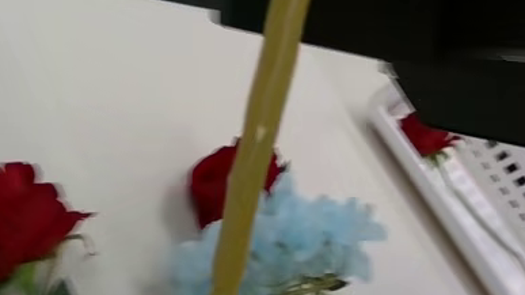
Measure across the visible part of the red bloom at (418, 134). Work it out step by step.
Real size ≈ 7.1 cm
Edge pixels: (399, 124), (443, 148)
Size in pixels = √((443 − 399)² + (148 − 124)²) = 50 px
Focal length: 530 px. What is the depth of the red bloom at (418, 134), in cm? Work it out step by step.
Depth = focal length × real size ÷ size in pixels = 530 × 7.1 ÷ 50 = 75.3 cm
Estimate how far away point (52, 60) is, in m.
0.468
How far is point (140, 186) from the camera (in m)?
0.441
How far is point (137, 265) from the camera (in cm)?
39.2
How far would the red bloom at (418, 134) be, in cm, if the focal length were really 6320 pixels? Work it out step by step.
Depth = focal length × real size ÷ size in pixels = 6320 × 7.1 ÷ 50 = 897.4 cm
